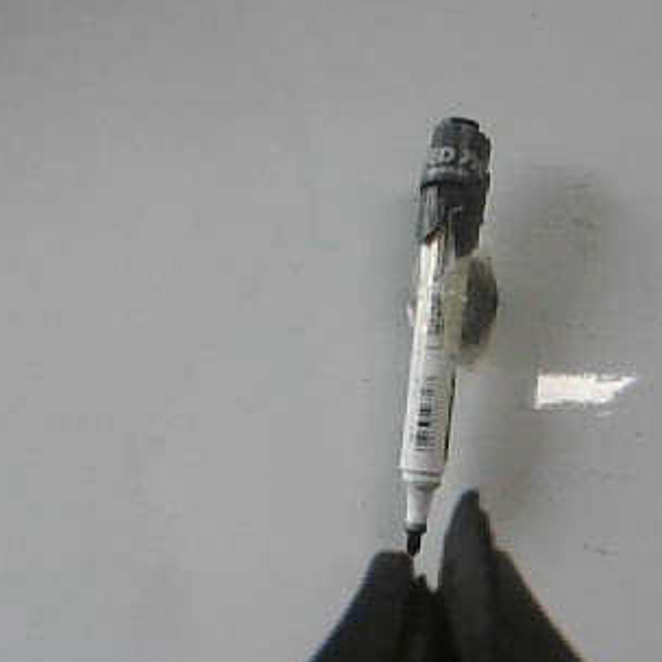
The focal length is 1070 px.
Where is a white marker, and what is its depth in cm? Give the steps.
Position in the image: (438, 375)
Opposite edges: (405, 506), (464, 121)
Apparent span = sqrt((464 - 405)^2 + (506 - 121)^2) = 389 px
Actual span ≈ 11.9 cm
Depth = focal length * actual span / apparent span = 1070 * 11.9 / 389 = 32.7 cm
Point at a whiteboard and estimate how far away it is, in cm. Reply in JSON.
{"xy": [77, 301], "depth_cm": 35.8}
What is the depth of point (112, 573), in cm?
34.7
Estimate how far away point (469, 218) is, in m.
0.331
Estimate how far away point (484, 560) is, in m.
0.116
